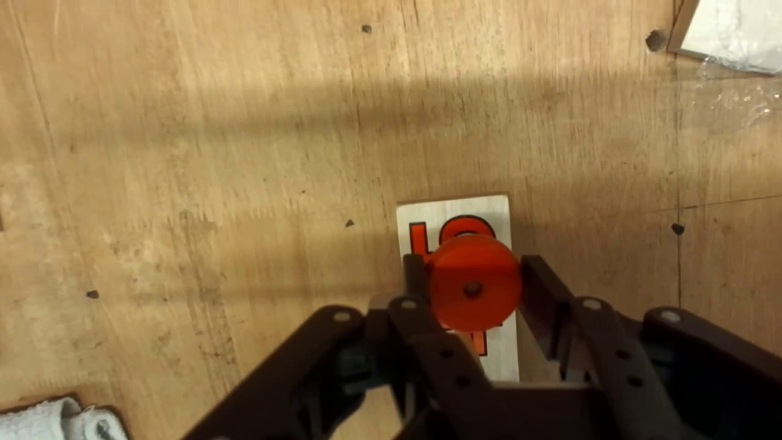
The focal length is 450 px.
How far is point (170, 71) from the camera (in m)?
0.214
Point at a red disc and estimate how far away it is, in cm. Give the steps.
Location: (479, 272)
Opposite edges: (468, 234), (481, 332)
Span in pixels = √((481 - 468)² + (332 - 234)²) = 99 px
Physical span ≈ 3.6 cm
Depth = focal length × physical span / span in pixels = 450 × 3.6 / 99 = 16.4 cm
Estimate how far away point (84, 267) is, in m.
0.236
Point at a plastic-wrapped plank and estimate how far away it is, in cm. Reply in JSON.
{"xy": [737, 30], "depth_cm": 17.2}
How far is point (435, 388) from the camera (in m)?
0.086
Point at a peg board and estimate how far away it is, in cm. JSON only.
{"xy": [502, 360], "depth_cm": 23.2}
